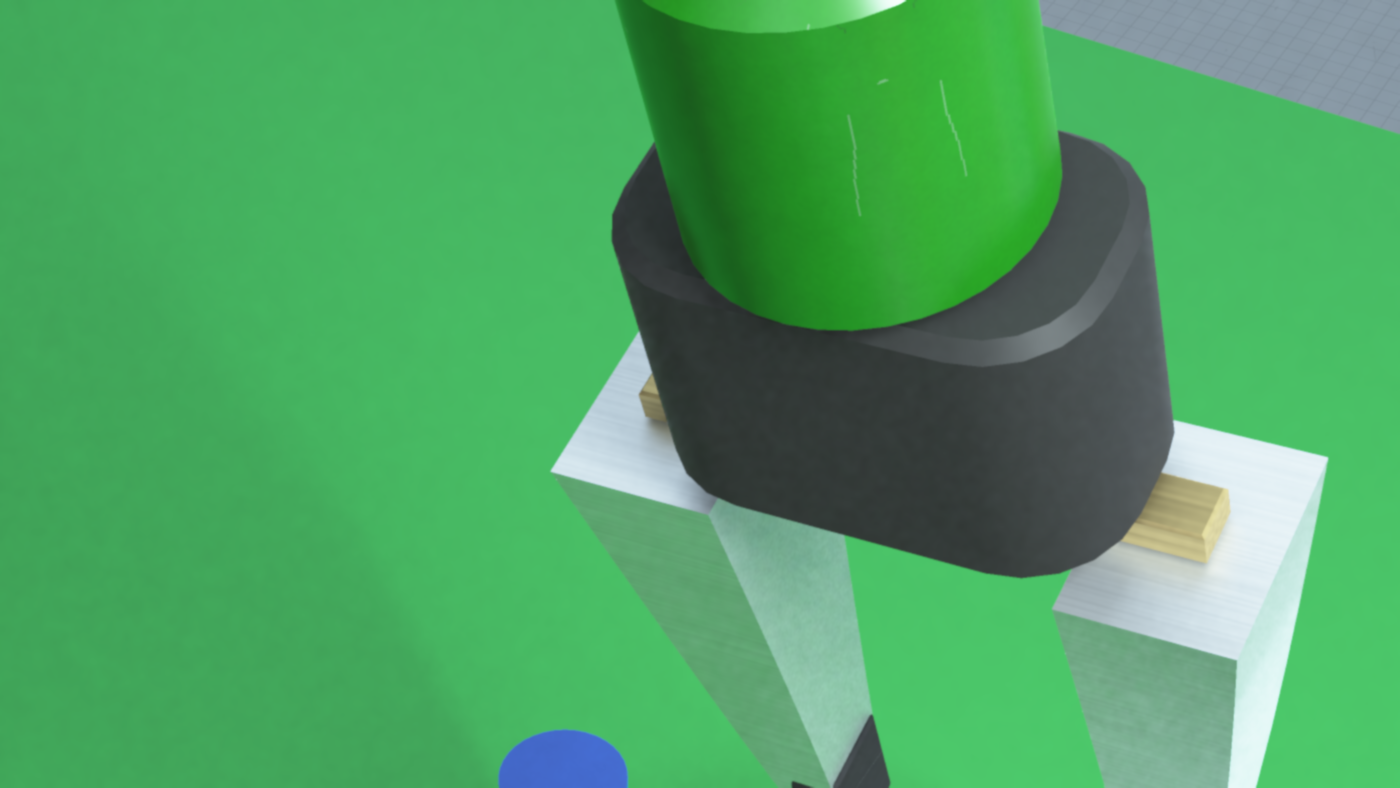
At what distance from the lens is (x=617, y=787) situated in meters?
0.694

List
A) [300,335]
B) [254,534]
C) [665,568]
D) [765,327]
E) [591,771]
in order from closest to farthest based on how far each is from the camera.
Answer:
1. [765,327]
2. [665,568]
3. [591,771]
4. [254,534]
5. [300,335]

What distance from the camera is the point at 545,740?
705mm

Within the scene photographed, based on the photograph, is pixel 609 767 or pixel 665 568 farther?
pixel 609 767

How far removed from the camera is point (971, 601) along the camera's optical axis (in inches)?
36.30

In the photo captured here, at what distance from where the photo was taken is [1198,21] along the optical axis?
268.4 centimetres

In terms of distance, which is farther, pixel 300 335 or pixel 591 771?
pixel 300 335

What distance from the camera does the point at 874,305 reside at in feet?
1.191

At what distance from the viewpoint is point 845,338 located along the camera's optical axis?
1.224 ft

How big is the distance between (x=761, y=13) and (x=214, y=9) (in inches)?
34.32

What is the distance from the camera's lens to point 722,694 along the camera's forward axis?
0.480 m

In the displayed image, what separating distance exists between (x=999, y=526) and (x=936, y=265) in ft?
0.148

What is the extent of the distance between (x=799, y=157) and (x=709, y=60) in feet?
0.054

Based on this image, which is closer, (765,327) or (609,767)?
(765,327)

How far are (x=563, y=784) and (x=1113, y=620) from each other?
1.026ft

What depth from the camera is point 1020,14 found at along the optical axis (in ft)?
1.141

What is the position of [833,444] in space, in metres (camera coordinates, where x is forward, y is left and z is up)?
(0.392, -0.017, -0.007)

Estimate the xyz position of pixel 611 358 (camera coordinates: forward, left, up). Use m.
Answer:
(1.011, 0.030, 0.012)

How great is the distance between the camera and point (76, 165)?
3.586 feet

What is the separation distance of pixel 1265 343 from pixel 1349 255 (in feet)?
0.202

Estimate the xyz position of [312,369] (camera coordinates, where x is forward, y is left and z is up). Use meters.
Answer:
(1.005, 0.130, 0.008)

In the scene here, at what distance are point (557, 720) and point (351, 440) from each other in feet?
0.472

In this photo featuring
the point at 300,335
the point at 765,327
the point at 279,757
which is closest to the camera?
the point at 765,327
